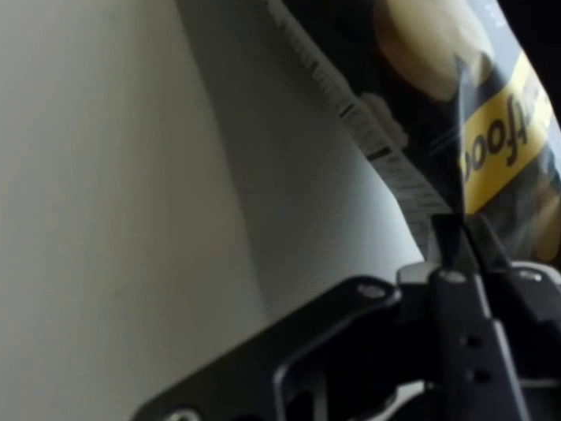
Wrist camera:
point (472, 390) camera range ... 3 inches.
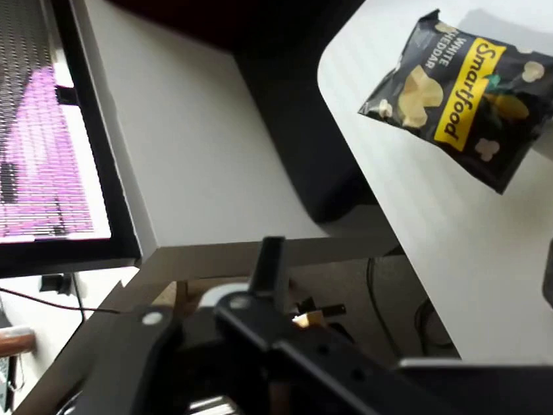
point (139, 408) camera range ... 3 inches.
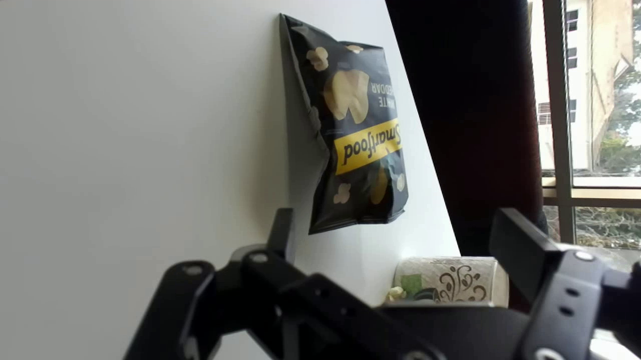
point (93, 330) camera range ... 7 inches.
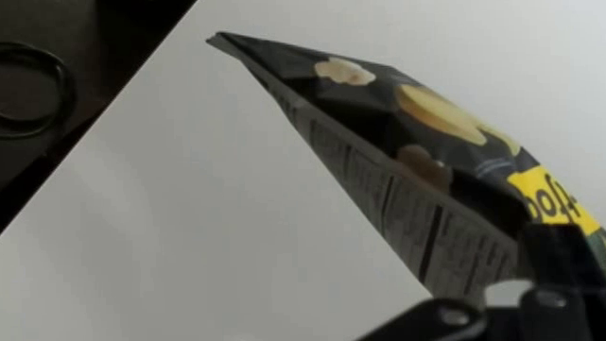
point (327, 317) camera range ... 17 inches.
